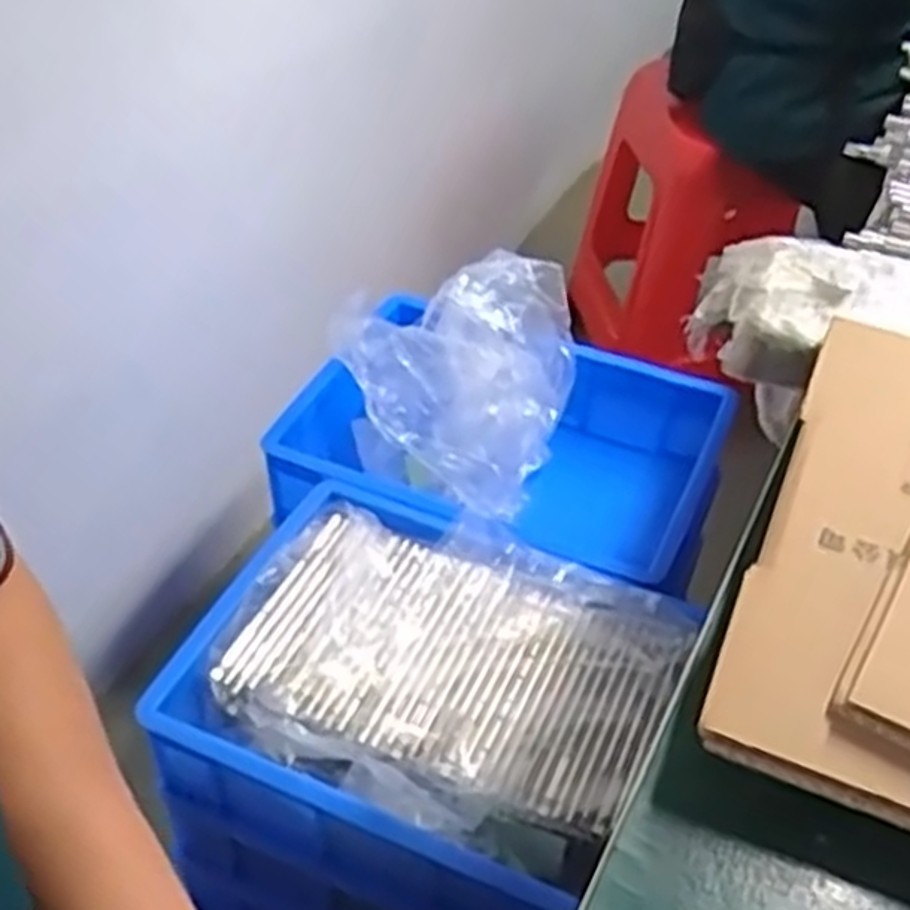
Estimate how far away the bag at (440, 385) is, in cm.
107.4
